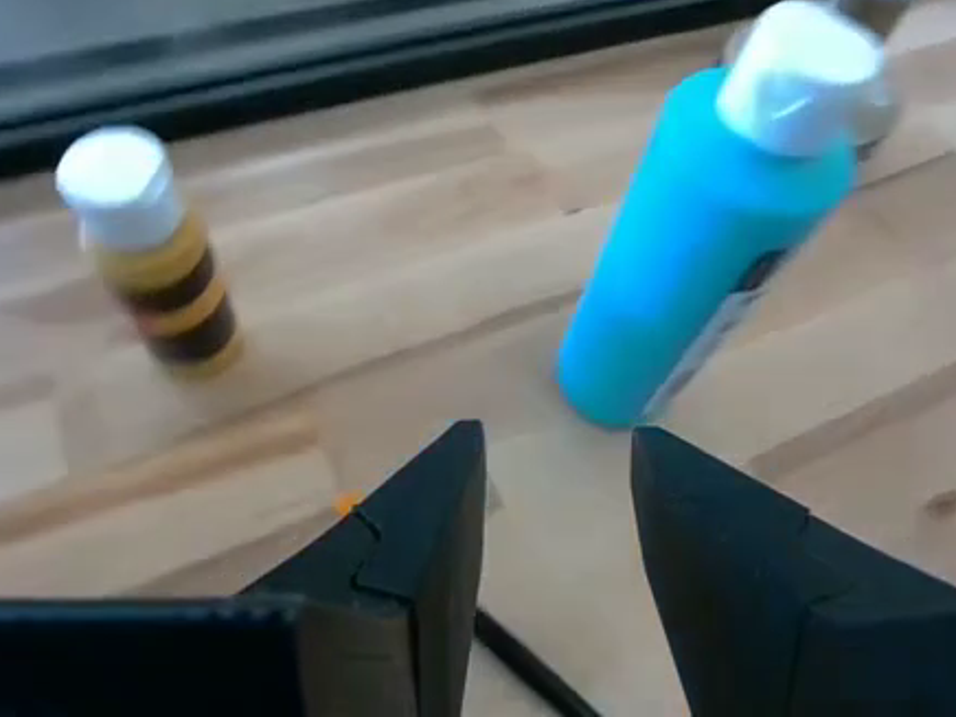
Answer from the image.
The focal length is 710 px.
1. If the gripper moved left, as seen from its wrist camera, would that carry it toward the small brown-yellow bottle at <150, 257>?
yes
2. If detections are sorted by top-left-origin y in descending order, which comes first, the thin shaft at <522, 663> or the small brown-yellow bottle at <150, 257>?
the thin shaft
3. When pixel columns are numbered from the left, which object has the smaller column index, the small brown-yellow bottle at <150, 257> or the thin shaft at <522, 663>?
the small brown-yellow bottle
4. Trading the positions of the thin shaft at <522, 663> and the teal bottle at <709, 235>, which of them, the thin shaft at <522, 663> or the teal bottle at <709, 235>, moves to the right?
the thin shaft
